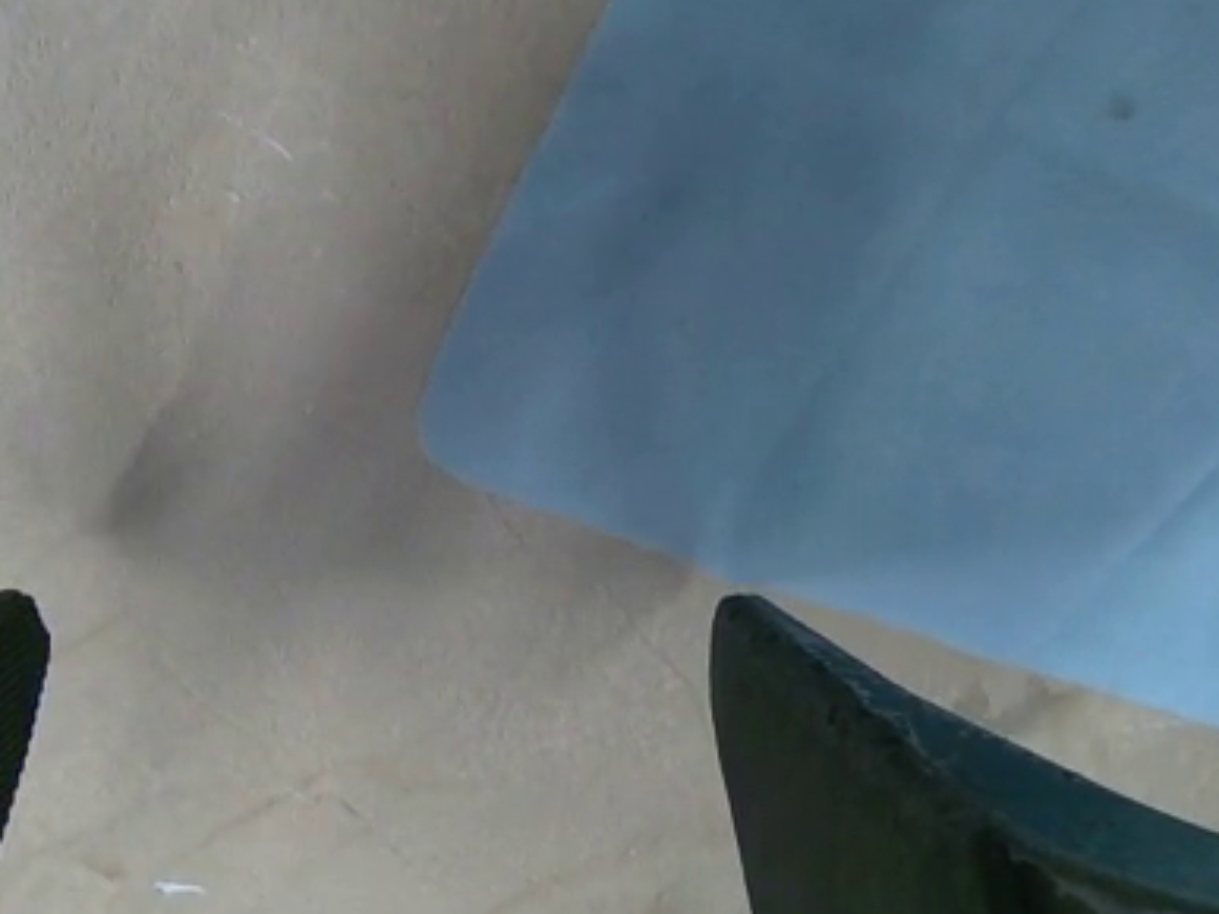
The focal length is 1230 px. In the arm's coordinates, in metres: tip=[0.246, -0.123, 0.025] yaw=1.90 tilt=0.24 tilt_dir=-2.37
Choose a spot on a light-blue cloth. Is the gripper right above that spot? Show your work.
Light-blue cloth: at (955, 282)
Spot straight below the gripper: (392, 544)
Error right in the image ~ 0.061 m
Error up in the image ~ 0.043 m
Image right, in the arm's axes = (cos(yaw), sin(yaw)) = (cos(1.90), sin(1.90)) = (-0.323, 0.946)
Image up, in the arm's axes = (-sin(yaw), cos(yaw)) = (-0.946, -0.323)
Move = error right * image right + error up * image up = 0.061 * (-0.323, 0.946) + 0.043 * (-0.946, -0.323) = (-0.060, 0.044) m
Goal = tip + move = (0.246, -0.123) + (-0.060, 0.044) = (0.186, -0.079) m
Distance to move = sqrt((-0.060)**2 + 0.044**2) = 0.074 m
Lined up (within 0.02 m)? 0.074 >= 0.02, so no
